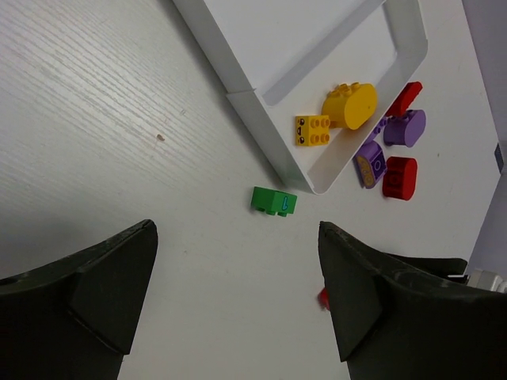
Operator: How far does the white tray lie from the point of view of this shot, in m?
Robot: ~0.303 m.
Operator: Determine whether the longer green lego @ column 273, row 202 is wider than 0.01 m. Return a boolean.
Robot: True
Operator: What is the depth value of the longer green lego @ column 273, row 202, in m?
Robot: ~0.296 m.
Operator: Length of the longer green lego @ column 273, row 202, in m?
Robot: ~0.044 m.
